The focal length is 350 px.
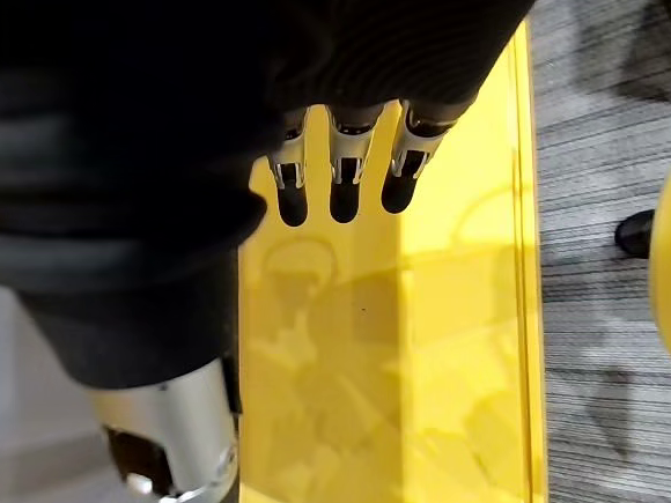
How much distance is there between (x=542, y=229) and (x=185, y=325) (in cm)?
59.9

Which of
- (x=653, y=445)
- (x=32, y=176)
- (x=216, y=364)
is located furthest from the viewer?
(x=653, y=445)

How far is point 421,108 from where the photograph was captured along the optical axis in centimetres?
9.5

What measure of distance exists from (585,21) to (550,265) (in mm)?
356

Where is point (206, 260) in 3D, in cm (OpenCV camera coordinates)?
(-2.1, 0.2, 5.7)

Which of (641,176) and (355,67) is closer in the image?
(355,67)

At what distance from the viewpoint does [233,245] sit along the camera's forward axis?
0.198 ft

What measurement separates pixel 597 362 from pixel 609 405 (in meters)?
0.058

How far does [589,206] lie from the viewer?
1.703ft

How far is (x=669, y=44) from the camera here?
1.574ft

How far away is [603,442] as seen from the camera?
0.477 metres

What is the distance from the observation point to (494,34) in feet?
0.222

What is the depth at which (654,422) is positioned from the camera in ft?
1.477

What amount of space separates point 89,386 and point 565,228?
24.03 inches

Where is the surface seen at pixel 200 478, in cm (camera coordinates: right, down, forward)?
(-2.8, 4.7, 6.8)

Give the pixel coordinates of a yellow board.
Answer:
(388, 365)

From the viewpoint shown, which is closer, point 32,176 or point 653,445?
point 32,176

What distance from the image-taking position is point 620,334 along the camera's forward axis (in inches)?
18.87
